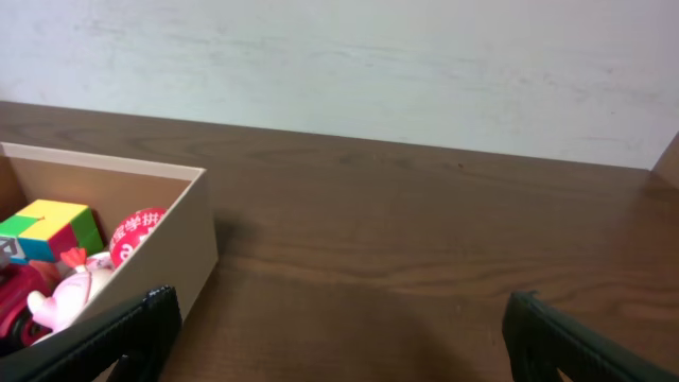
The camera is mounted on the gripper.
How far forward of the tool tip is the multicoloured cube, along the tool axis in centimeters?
Looks like 17 cm.

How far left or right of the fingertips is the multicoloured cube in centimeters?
I'd say 24 cm left.

